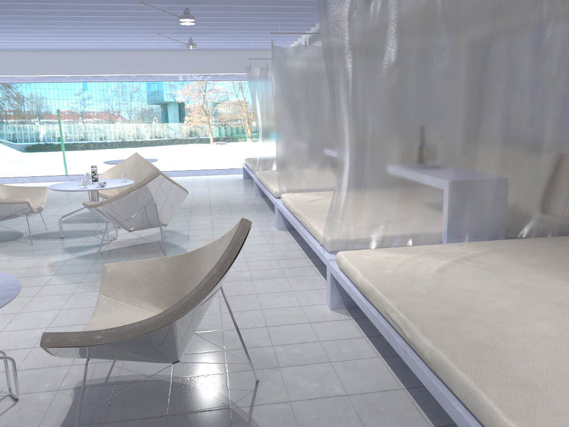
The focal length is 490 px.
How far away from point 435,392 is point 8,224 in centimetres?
556

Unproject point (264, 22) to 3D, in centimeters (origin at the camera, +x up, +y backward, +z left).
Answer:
(267, -689, 28)

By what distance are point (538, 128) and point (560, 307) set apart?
155 cm

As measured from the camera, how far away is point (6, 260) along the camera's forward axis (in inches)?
168

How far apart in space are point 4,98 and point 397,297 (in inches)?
440

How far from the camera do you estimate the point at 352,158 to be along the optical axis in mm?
2883

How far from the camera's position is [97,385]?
7.31ft

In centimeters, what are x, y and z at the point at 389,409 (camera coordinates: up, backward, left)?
(-79, -200, -43)

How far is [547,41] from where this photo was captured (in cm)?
296

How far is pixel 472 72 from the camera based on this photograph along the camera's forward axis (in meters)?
2.96

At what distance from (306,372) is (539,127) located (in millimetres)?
2140

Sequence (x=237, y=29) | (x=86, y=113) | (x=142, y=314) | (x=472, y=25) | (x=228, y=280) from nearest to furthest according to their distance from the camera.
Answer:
(x=142, y=314) → (x=472, y=25) → (x=228, y=280) → (x=237, y=29) → (x=86, y=113)

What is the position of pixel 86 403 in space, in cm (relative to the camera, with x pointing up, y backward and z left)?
(-81, -209, 84)

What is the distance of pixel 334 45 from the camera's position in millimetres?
2807

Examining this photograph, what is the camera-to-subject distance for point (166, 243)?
4.73 meters

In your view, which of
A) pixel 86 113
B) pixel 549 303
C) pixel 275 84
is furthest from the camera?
pixel 86 113

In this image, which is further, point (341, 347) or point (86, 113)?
point (86, 113)

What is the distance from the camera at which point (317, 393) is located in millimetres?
2124

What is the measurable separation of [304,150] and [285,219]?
0.74m

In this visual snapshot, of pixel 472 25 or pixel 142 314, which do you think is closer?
pixel 142 314

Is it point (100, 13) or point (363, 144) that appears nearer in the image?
point (363, 144)

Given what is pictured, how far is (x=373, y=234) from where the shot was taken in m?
3.02

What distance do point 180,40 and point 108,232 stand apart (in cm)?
444
